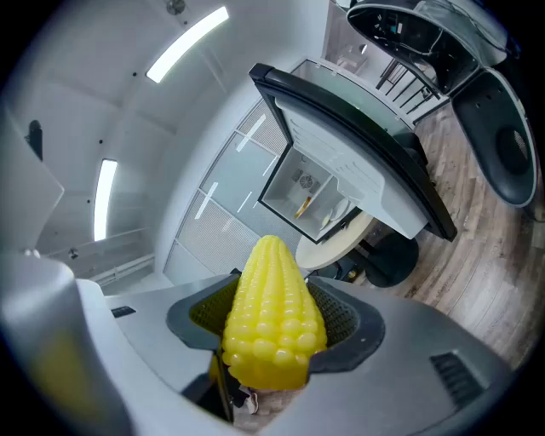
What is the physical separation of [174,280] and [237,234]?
6.875 feet

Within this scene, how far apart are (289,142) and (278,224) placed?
55.28 inches

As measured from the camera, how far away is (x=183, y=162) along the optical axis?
197.1 cm

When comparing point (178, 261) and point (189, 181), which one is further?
point (178, 261)

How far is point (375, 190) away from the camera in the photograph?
31.3 cm

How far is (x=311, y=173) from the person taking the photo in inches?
29.97

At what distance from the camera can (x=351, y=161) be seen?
0.873ft

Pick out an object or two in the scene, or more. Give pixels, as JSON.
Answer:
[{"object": "corn", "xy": [271, 311]}]

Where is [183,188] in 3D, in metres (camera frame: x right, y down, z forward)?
(-1.613, -0.478, 2.014)

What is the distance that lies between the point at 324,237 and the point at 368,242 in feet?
3.285

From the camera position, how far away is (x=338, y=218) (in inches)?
24.39

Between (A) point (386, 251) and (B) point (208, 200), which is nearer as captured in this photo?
(A) point (386, 251)

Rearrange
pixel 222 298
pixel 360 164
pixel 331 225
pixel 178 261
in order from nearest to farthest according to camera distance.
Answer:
pixel 222 298, pixel 360 164, pixel 331 225, pixel 178 261

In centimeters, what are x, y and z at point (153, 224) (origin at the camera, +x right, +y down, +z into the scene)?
(-265.9, 20.5, 224.7)

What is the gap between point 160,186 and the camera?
210.5cm

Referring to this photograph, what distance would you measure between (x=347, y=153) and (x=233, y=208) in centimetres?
181.7

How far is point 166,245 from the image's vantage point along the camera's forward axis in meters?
2.241

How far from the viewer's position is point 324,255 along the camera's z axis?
62.7 cm
